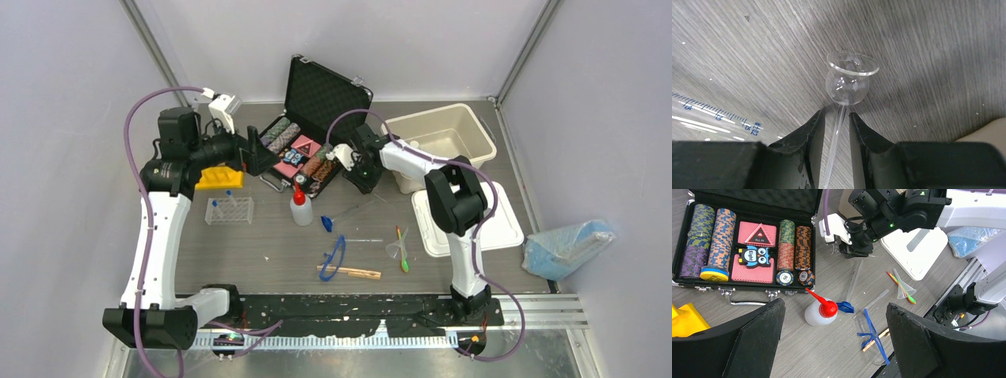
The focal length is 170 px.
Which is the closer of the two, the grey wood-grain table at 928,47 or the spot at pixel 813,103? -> The grey wood-grain table at 928,47 is in front.
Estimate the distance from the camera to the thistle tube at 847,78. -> I'd say 0.134 meters.
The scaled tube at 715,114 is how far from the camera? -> Estimated at 0.141 meters.
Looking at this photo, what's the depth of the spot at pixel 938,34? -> The depth is 0.120 meters.
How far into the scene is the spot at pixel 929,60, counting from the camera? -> The spot at pixel 929,60 sits about 0.130 meters away.
